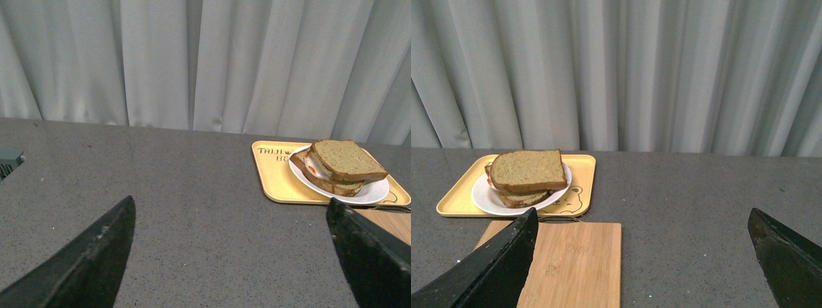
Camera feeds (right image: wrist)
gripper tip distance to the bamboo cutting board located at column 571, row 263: 13.2 in
